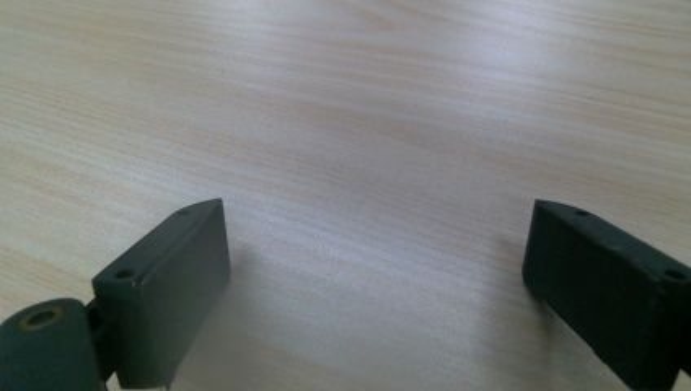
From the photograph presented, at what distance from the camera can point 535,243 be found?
0.084 metres

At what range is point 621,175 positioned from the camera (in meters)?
0.116

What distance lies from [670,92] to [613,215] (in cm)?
6.5

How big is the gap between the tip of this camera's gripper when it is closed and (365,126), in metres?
0.033

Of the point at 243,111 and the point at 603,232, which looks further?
the point at 243,111

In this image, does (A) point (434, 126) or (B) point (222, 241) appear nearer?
(B) point (222, 241)

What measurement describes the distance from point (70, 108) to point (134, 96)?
2.2cm

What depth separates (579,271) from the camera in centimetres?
7.3

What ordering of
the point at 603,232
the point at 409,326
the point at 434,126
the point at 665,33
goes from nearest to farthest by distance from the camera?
the point at 603,232, the point at 409,326, the point at 434,126, the point at 665,33

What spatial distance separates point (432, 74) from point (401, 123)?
1.10 inches

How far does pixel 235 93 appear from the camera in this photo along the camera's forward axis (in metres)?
0.132

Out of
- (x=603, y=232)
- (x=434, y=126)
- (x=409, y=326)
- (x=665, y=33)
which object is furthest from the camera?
(x=665, y=33)

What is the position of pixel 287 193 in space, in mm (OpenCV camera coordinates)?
(-18, -1, 113)

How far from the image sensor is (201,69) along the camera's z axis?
0.451ft

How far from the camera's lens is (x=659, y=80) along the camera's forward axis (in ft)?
0.446

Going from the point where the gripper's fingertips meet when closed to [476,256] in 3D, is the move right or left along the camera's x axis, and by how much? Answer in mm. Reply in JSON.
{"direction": "right", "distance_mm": 30}

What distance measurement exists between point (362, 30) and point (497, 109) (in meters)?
0.065

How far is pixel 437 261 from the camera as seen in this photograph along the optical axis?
10.2 centimetres

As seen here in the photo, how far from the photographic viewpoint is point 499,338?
93mm

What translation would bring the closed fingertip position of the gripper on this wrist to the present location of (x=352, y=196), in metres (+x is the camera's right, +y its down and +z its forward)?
(-0.006, -0.006, 0.000)

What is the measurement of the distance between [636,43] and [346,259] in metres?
0.152

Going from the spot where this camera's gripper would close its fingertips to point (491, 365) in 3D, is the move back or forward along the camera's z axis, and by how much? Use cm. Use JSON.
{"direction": "back", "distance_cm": 2.3}

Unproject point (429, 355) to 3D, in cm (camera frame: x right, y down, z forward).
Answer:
(2.2, 4.1, 9.1)

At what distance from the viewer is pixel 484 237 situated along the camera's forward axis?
0.106m

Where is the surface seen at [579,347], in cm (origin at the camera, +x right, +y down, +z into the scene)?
(6.1, 4.0, 9.2)

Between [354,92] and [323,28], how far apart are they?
0.124 ft

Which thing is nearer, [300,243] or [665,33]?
[300,243]
